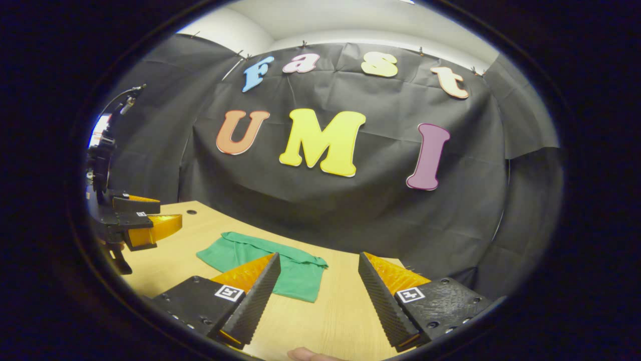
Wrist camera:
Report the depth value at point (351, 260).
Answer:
56.9 cm
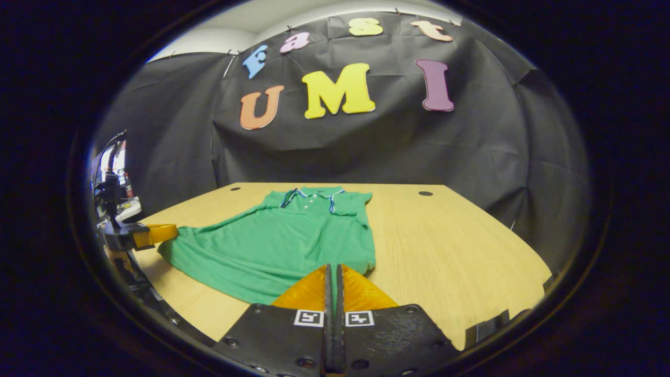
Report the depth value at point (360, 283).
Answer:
10.6 cm
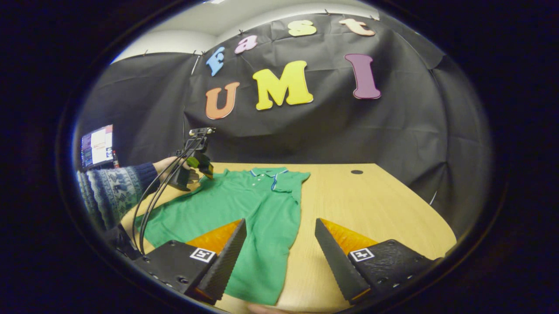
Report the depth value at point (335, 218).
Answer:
26.8 cm
